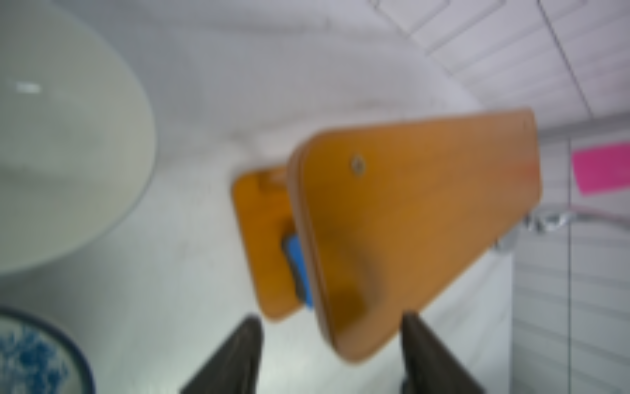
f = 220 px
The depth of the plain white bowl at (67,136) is 14.3 centimeters.
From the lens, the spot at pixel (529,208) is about 22.0 centimeters away.
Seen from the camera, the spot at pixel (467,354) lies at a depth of 42.6 centimeters.
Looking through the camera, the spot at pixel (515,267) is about 62.2 centimeters away.
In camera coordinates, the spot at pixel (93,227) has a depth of 11.5 centimeters.
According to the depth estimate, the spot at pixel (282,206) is 22.1 centimeters from the camera.
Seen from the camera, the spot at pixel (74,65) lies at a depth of 12.0 centimeters.
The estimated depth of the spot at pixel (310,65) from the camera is 25.3 centimeters.
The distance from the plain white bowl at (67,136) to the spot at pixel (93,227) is 7.5 centimeters.
